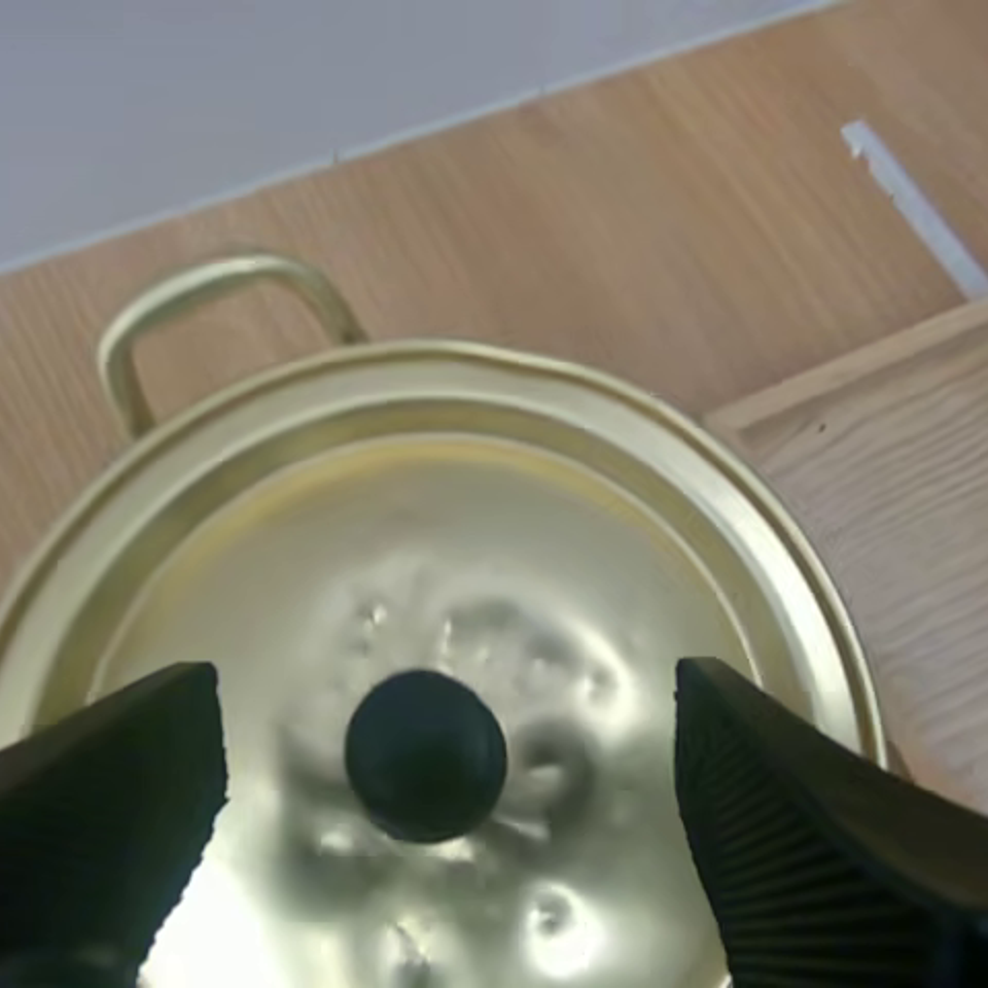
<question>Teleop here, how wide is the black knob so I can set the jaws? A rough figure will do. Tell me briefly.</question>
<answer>That'd be about 25 mm.</answer>
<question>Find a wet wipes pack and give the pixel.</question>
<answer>I can't see the wet wipes pack here.</answer>
